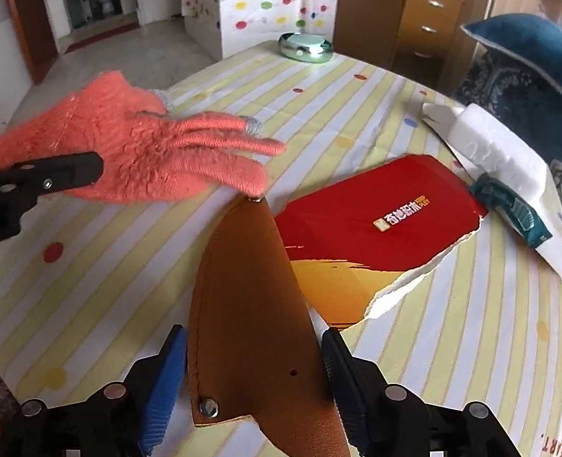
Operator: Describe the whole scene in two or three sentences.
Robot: A surface covered in pale yellow and white stripes with colored dots holds a brown leather-like piece, a torn red and yellow packet and a small round green item. An orange-red glove reaches in from the left, and a white object and a dark green item lie at the right. Black gripper parts show along the bottom and left edges, with wooden drawers and a dark blue cushion-like item in the background.
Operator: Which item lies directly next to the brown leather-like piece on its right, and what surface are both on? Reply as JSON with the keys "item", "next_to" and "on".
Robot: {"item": "torn red and yellow packet", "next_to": "brown leather-like piece", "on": "striped surface with colored dots"}
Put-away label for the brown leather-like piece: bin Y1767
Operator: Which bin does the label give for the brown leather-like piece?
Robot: The label gives bin Y1767.
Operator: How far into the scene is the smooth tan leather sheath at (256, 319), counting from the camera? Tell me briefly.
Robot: The smooth tan leather sheath at (256, 319) sits about 11.2 cm away.
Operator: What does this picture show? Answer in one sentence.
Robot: A gripper reaches over a striped, dotted surface toward a brown leather-like piece, with a torn red and yellow packet and an orange-red knitted glove nearby.
